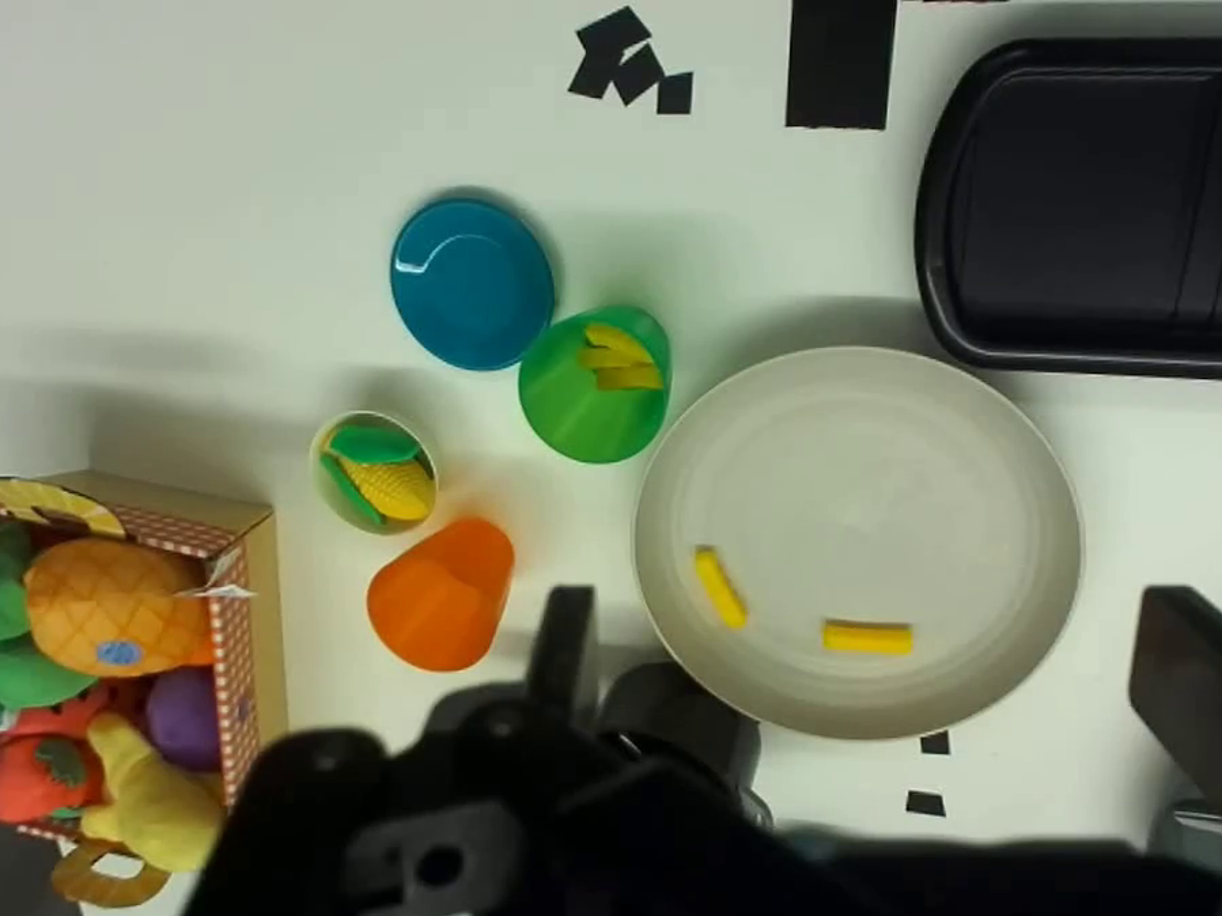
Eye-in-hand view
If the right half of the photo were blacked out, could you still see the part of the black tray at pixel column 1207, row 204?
No
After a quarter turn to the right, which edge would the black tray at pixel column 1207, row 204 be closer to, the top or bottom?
Bottom
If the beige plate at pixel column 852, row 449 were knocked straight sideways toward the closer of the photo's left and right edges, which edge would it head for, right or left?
Right
